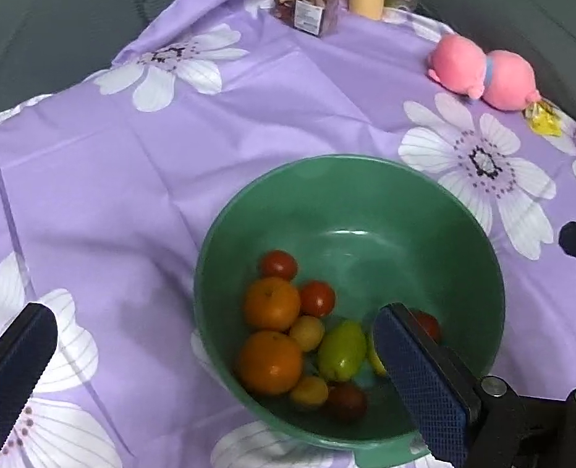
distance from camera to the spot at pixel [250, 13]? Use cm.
55.6 cm
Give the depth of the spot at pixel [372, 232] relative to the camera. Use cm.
32.5 cm
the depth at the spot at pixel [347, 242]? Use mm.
323 mm
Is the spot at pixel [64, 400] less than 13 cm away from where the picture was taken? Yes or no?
no
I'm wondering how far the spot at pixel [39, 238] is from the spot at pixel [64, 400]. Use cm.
15.4 cm
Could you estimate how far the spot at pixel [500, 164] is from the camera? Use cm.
43.0 cm
